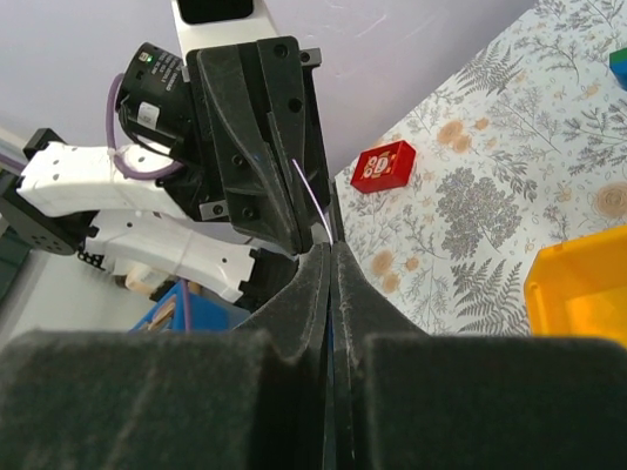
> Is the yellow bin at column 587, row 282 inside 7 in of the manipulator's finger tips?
No.
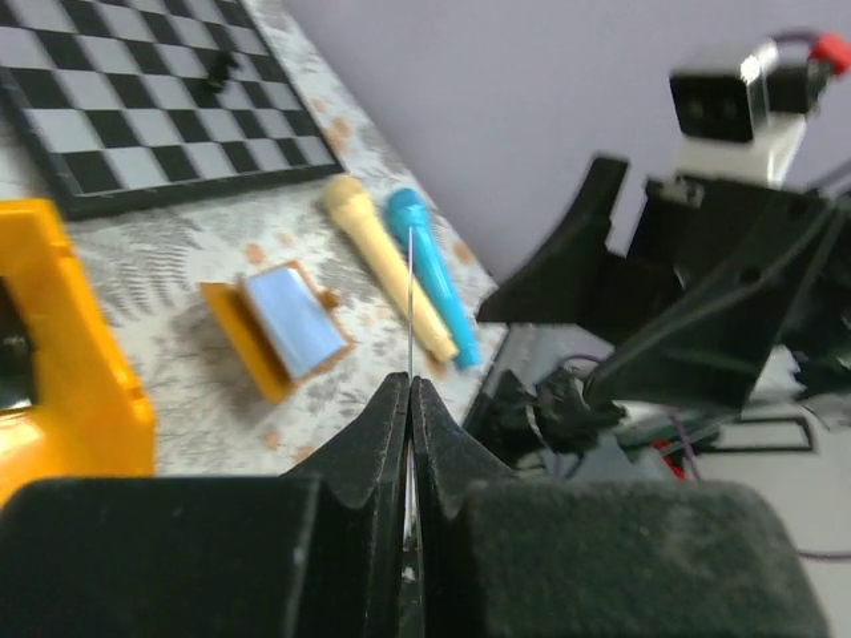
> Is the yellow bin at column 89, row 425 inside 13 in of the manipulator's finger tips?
Yes.
